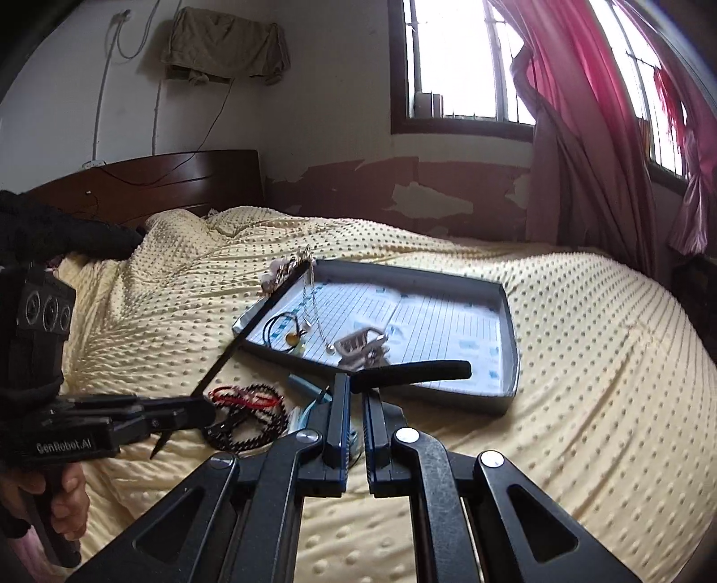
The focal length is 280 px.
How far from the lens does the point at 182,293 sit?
449 millimetres

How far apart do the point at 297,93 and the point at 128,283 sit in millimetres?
1357

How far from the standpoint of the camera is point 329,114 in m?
1.152

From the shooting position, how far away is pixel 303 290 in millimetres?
479

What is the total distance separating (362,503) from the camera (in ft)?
0.548

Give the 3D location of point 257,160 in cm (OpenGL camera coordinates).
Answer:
(-58.5, 92.6, -143.2)

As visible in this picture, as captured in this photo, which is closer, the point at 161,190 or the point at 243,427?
the point at 243,427

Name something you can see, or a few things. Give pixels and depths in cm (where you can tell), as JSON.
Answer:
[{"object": "black band", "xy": [417, 371]}, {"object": "wooden headboard", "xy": [157, 180], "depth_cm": 94.8}]

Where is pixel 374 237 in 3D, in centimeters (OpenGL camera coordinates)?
(5.2, 19.2, -68.4)

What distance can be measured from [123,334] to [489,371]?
54.4 centimetres

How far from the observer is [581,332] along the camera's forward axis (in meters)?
0.300

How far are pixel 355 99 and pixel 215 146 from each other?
30.79 inches

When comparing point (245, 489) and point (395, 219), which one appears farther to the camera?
point (395, 219)

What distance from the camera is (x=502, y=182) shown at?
0.906 meters

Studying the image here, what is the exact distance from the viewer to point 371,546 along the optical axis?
0.439 feet

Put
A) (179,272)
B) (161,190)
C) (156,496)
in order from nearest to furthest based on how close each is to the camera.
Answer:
(156,496), (179,272), (161,190)

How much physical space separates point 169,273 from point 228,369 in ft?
1.500

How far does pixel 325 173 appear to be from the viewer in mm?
1315
